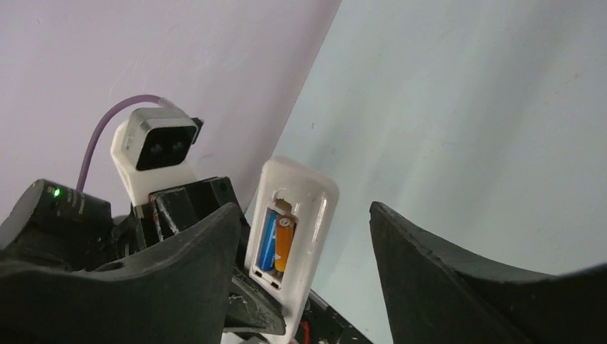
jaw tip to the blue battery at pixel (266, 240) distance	0.050m
